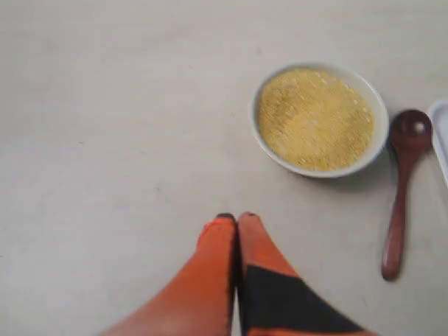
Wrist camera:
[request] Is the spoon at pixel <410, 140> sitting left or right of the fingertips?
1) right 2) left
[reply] 1
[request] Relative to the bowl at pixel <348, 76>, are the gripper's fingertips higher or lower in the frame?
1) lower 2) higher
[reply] 1
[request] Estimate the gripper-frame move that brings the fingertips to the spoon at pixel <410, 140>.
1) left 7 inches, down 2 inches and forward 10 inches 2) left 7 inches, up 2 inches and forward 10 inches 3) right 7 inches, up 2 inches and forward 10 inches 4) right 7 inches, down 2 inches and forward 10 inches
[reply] 4
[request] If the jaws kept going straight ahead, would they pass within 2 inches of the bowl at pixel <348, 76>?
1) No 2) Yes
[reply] 1
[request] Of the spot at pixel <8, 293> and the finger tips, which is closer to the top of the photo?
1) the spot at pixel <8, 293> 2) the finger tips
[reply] 2
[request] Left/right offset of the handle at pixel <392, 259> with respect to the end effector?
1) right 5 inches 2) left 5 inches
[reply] 1
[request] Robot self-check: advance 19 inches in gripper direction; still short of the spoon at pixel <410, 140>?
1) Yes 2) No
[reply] 2
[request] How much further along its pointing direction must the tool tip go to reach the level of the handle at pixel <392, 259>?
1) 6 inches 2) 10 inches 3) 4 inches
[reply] 1
